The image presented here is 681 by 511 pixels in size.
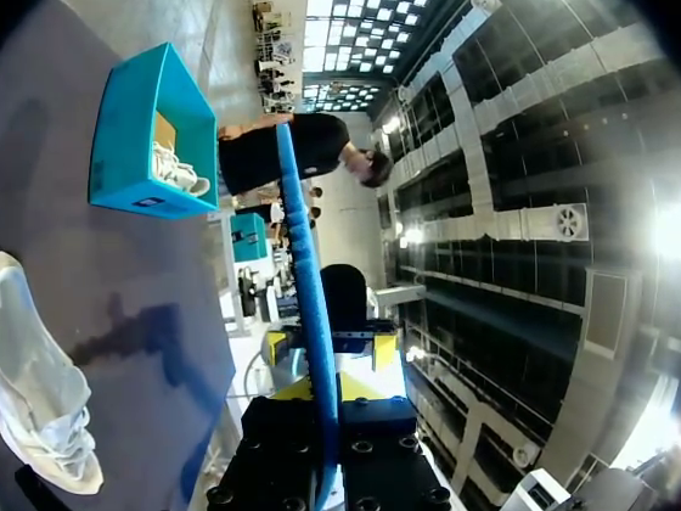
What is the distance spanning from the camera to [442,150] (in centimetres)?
615.2

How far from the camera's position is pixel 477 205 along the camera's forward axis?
17.378 ft

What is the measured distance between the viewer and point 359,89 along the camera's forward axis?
7958 mm

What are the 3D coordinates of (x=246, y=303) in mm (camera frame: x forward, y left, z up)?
(1540, 600, -301)

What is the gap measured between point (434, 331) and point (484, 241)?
3.02 metres

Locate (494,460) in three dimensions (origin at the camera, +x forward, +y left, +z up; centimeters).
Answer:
(403.2, -398.7, -505.2)

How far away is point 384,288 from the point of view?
8.03 m

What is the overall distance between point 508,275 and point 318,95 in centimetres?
824.4

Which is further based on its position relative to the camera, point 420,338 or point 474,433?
point 420,338

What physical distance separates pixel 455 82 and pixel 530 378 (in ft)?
23.20

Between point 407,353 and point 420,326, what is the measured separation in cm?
109.0

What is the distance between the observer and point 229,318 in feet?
6.13

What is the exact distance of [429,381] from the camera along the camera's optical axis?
6.69 m

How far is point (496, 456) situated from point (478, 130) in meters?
7.94

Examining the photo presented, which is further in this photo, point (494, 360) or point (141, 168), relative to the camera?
point (494, 360)

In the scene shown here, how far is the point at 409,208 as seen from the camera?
7.97m

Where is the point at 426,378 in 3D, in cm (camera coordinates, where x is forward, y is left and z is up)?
(684.4, -263.3, -369.1)

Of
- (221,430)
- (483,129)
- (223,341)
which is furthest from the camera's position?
(483,129)

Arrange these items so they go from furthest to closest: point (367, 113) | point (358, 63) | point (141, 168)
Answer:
point (367, 113) → point (358, 63) → point (141, 168)

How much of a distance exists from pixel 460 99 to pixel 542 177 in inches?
113.54

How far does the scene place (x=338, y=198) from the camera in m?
8.02

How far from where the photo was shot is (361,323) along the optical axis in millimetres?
300

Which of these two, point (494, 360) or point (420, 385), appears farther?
point (420, 385)
